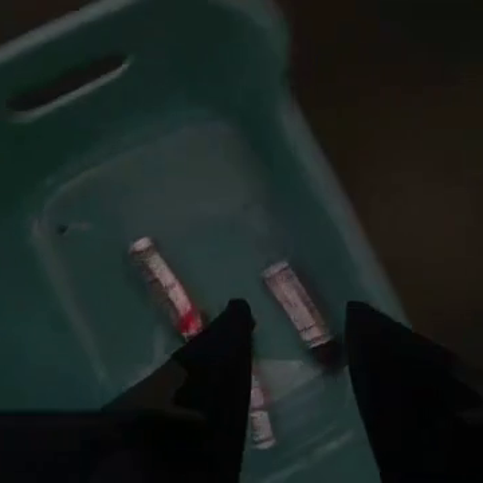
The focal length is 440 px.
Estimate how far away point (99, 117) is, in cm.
12.9
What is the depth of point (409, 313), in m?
0.165
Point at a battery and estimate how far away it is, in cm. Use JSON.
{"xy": [285, 286], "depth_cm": 14.9}
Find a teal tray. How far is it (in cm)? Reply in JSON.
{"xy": [14, 183], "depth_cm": 12.9}
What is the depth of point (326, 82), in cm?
16.3
